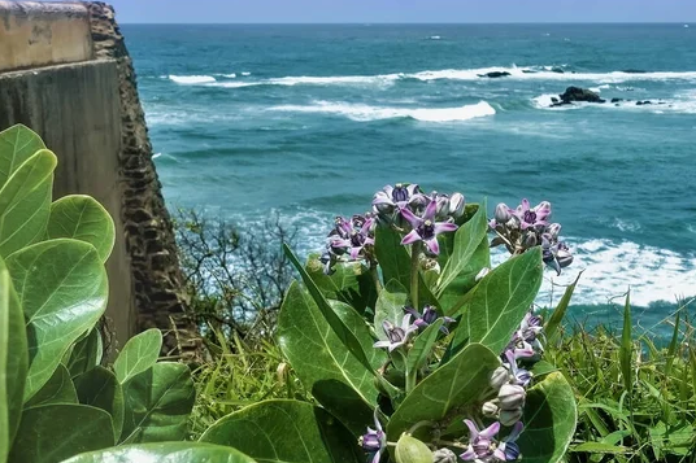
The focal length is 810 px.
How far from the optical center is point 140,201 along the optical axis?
6.22 metres

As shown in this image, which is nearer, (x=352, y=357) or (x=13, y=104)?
(x=352, y=357)

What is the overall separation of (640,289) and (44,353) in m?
13.2

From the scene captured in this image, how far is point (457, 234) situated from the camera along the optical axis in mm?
1057

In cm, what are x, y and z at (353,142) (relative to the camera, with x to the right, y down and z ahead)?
(19, -298, 2699)

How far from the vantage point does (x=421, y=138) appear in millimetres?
27937

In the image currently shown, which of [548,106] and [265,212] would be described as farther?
[548,106]

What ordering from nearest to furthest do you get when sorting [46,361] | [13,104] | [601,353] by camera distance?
[46,361] → [601,353] → [13,104]

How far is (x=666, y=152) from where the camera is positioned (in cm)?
2482

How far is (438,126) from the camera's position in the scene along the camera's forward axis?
99.9 ft

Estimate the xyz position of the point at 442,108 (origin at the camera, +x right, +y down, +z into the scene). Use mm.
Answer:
(4111, -5388, 35477)

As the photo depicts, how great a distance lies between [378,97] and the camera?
39559 mm

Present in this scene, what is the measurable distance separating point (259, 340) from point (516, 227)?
79.5 inches

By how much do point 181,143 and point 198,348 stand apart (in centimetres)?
2323

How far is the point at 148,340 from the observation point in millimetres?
944

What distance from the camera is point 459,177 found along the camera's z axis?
22.3 metres

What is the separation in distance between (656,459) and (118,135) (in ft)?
17.1

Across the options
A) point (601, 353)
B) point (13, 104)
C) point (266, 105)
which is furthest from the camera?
point (266, 105)

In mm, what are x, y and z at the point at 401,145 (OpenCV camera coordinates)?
(1769, -2815, 26691)

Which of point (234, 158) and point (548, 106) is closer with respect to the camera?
point (234, 158)

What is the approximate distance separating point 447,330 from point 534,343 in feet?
0.35

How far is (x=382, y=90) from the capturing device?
43.0 metres

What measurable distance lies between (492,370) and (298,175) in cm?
2156
